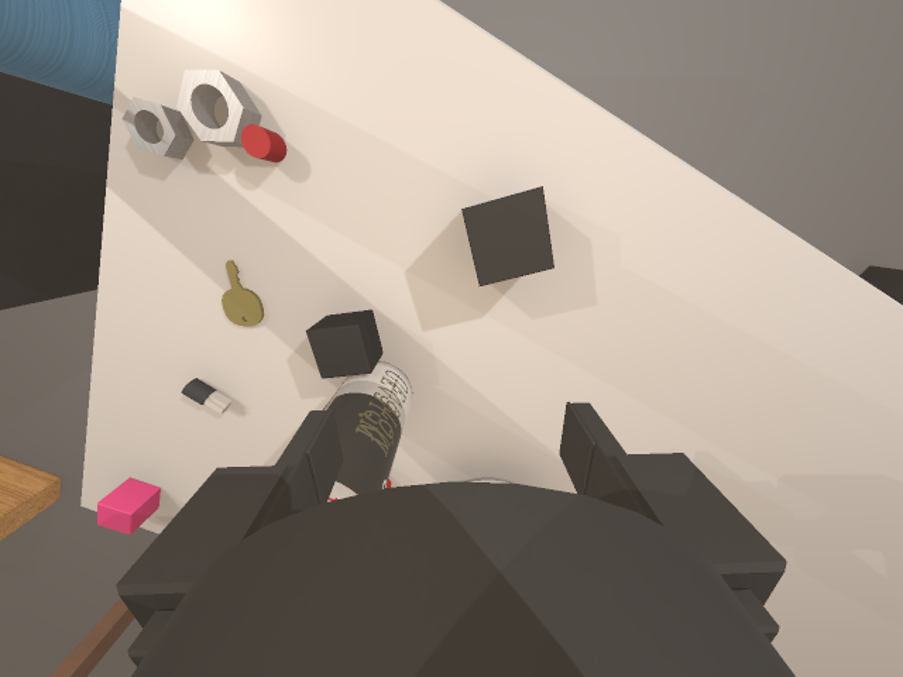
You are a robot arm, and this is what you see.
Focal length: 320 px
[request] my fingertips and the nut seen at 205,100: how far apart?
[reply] 0.227 metres
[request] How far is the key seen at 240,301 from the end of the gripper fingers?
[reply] 0.202 metres
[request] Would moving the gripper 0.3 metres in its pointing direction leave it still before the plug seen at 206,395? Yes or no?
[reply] no
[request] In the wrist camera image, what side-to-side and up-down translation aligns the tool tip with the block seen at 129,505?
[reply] left: 0.285 metres, down: 0.179 metres
